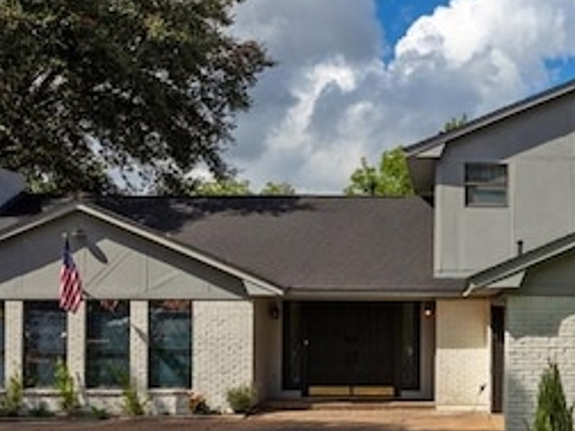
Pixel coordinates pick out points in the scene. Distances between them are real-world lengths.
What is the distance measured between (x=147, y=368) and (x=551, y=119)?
374 inches

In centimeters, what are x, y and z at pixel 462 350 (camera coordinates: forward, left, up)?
(1872, -347, -269)

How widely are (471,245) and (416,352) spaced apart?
323cm

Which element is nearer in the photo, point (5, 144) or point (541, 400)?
point (541, 400)

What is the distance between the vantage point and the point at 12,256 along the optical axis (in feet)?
65.9

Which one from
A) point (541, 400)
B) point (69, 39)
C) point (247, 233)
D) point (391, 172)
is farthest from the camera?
point (391, 172)

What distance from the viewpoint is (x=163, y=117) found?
28.7 m

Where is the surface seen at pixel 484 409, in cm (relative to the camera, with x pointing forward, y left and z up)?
(1834, -387, -383)

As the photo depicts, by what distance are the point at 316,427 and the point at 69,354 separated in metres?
5.74

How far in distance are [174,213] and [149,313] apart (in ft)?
15.2

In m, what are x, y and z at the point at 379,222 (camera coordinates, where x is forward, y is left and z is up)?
(22.41, -2.18, -0.16)

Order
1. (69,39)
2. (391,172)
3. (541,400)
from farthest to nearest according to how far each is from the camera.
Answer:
(391,172) > (69,39) > (541,400)

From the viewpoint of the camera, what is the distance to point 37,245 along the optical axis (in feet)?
65.7

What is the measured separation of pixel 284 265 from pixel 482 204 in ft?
14.6

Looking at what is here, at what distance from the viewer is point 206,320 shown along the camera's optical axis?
1934 centimetres

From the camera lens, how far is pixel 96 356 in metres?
19.8

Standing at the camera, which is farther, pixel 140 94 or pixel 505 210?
pixel 140 94

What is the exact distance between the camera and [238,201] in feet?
80.4

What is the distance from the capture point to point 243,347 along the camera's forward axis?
19.2 meters

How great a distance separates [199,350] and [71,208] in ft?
12.3

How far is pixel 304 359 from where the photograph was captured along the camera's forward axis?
2157cm

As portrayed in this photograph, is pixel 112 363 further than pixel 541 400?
Yes

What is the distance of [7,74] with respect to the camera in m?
25.9
